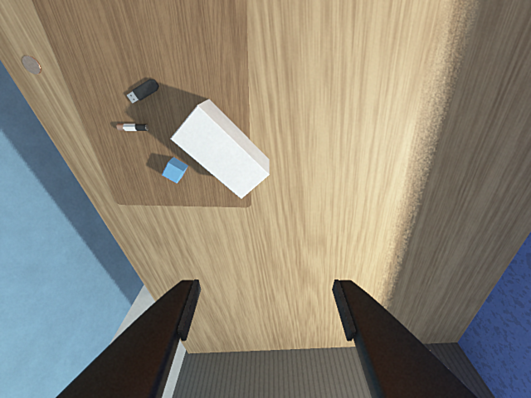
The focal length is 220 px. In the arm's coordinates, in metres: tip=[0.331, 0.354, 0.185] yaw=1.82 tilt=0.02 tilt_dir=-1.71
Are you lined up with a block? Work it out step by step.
Block: pixel (222, 148)
Spot straight below the gripper: (268, 131)
Offset right in the image ≈ -0.062 m
Offset up in the image ≈ -0.007 m
Image right, in the arm's axes = (cos(yaw), sin(yaw)) = (cos(1.82), sin(1.82)) = (-0.247, 0.969)
Image up, in the arm's axes = (-sin(yaw), cos(yaw)) = (-0.969, -0.247)
Move = offset right * image right + offset up * image up = -0.062 * (-0.247, 0.969) + (-0.007) * (-0.969, -0.247) = (0.022, -0.058) m
Target = tip + move = (0.331, 0.354) + (0.022, -0.058) = (0.353, 0.296) m
Length of the move = sqrt(0.022^2 + (-0.058)^2) = 0.062 m
Lined up (within 0.02 m)? 0.062 >= 0.02, so no
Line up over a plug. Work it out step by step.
Plug: pixel (143, 90)
Spot straight below the gripper: (268, 131)
Offset right in the image ≈ -0.176 m
Offset up in the image ≈ 0.059 m
Image right, in the arm's axes = (cos(yaw), sin(yaw)) = (cos(1.82), sin(1.82)) = (-0.247, 0.969)
Image up, in the arm's axes = (-sin(yaw), cos(yaw)) = (-0.969, -0.247)
Move = offset right * image right + offset up * image up = -0.176 * (-0.247, 0.969) + 0.059 * (-0.969, -0.247) = (-0.014, -0.185) m
Target = tip + move = (0.331, 0.354) + (-0.014, -0.185) = (0.317, 0.169) m
Length of the move = sqrt((-0.014)^2 + (-0.185)^2) = 0.186 m
Lined up before the move (within 0.02 m)? 0.186 >= 0.02, so no
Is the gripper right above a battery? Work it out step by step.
Battery: pixel (133, 127)
Spot straight below the gripper: (268, 131)
Offset right in the image ≈ -0.205 m
Offset up in the image ≈ 0.009 m
Image right, in the arm's axes = (cos(yaw), sin(yaw)) = (cos(1.82), sin(1.82)) = (-0.247, 0.969)
Image up, in the arm's axes = (-sin(yaw), cos(yaw)) = (-0.969, -0.247)
Move = offset right * image right + offset up * image up = -0.205 * (-0.247, 0.969) + 0.009 * (-0.969, -0.247) = (0.042, -0.201) m
Target = tip + move = (0.331, 0.354) + (0.042, -0.201) = (0.373, 0.153) m
Length of the move = sqrt(0.042^2 + (-0.201)^2) = 0.205 m
Lined up (within 0.02 m)? 0.205 >= 0.02, so no
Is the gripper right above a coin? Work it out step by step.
Coin: pixel (31, 65)
Spot straight below the gripper: (268, 131)
Offset right in the image ≈ -0.324 m
Offset up in the image ≈ 0.091 m
Image right, in the arm's axes = (cos(yaw), sin(yaw)) = (cos(1.82), sin(1.82)) = (-0.247, 0.969)
Image up, in the arm's axes = (-sin(yaw), cos(yaw)) = (-0.969, -0.247)
Move = offset right * image right + offset up * image up = -0.324 * (-0.247, 0.969) + 0.091 * (-0.969, -0.247) = (-0.008, -0.336) m
Target = tip + move = (0.331, 0.354) + (-0.008, -0.336) = (0.323, 0.018) m
Length of the move = sqrt((-0.008)^2 + (-0.336)^2) = 0.336 m
Lined up (within 0.02 m)? 0.336 >= 0.02, so no
